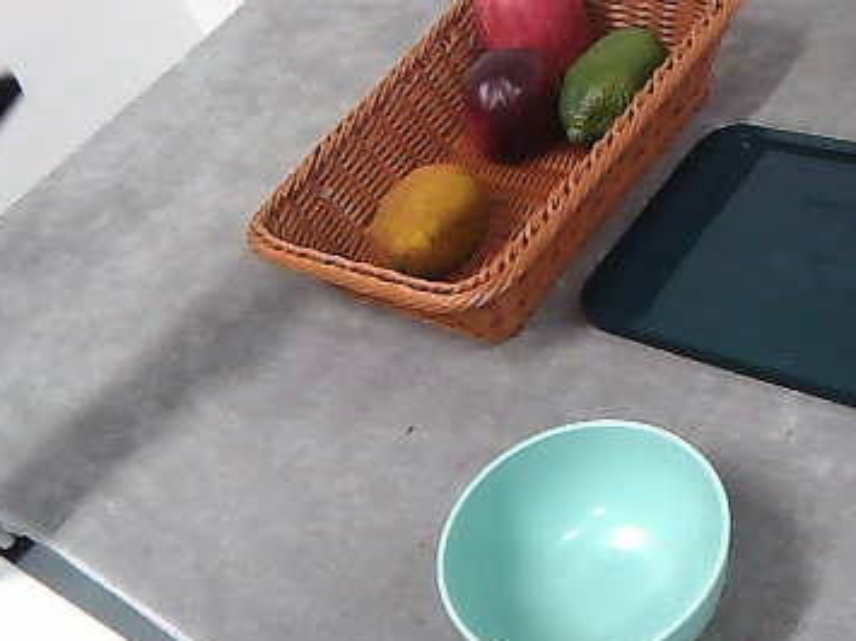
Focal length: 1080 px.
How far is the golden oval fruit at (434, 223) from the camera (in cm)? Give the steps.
Actual size ≈ 6.1 cm
Edges: (382, 197), (477, 245)
Apparent size = √((477 − 382)² + (245 − 197)²) = 106 px
Distance from the camera = focal length × actual size / apparent size = 1080 × 6.1 / 106 = 62.2 cm
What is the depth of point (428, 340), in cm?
61.5
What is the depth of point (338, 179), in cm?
66.3
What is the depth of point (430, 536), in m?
0.53
